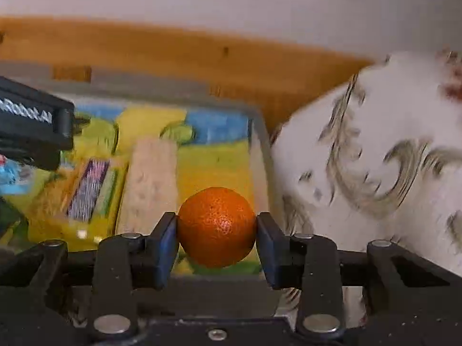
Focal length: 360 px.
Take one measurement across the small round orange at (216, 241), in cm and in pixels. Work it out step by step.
Actual size ≈ 3.4 cm
Edge pixels: (215, 186), (217, 273)
Apparent size = sqrt((217 - 215)^2 + (273 - 186)^2) = 87 px
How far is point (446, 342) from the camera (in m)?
0.044
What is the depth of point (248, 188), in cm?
28.5
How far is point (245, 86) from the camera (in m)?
0.383
